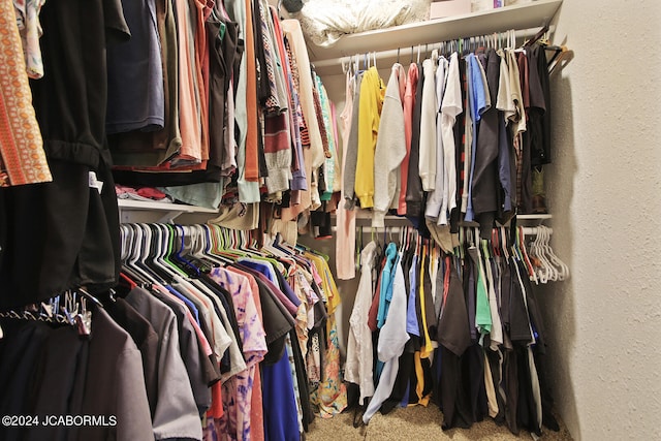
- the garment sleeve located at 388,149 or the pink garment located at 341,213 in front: the garment sleeve
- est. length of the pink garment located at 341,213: 3 ft
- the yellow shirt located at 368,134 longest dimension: 2 ft
